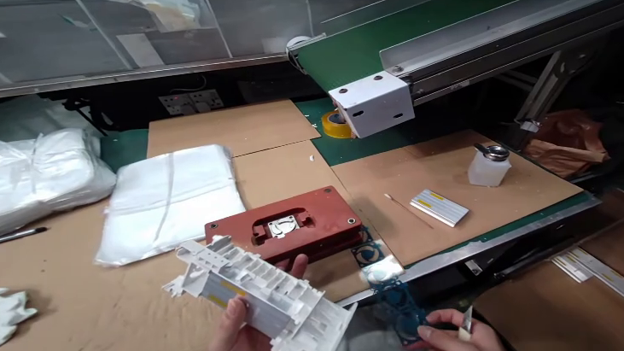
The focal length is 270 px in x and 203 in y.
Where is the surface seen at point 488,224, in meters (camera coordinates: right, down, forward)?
(0.297, 0.109, 0.429)

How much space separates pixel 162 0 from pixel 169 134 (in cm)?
38.3

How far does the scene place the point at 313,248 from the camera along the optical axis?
0.40 metres

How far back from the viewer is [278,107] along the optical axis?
0.82 metres

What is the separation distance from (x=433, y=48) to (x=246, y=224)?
1.491ft

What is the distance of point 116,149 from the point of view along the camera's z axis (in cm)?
77.4

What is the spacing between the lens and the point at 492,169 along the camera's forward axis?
0.45m

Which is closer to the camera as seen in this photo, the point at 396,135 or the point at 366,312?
the point at 366,312

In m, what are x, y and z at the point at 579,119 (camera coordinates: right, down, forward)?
(0.924, -0.254, 0.797)

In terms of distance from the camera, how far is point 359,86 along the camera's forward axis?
0.39 meters

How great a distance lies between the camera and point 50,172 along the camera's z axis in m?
0.60

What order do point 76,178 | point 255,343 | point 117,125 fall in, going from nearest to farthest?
point 255,343
point 76,178
point 117,125

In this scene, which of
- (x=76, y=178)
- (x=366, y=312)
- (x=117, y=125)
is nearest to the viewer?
(x=366, y=312)

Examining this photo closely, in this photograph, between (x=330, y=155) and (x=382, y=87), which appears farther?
(x=330, y=155)

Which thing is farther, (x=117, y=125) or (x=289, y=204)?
(x=117, y=125)

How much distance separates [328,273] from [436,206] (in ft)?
0.75

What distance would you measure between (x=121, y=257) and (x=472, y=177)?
613 millimetres

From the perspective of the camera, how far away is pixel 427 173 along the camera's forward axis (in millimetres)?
542

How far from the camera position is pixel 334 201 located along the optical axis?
17.43 inches

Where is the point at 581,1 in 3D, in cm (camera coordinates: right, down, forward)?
(41.6, -35.8, 33.7)

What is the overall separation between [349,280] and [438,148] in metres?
0.42

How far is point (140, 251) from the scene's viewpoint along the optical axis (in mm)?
484

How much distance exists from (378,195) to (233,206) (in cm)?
26.9
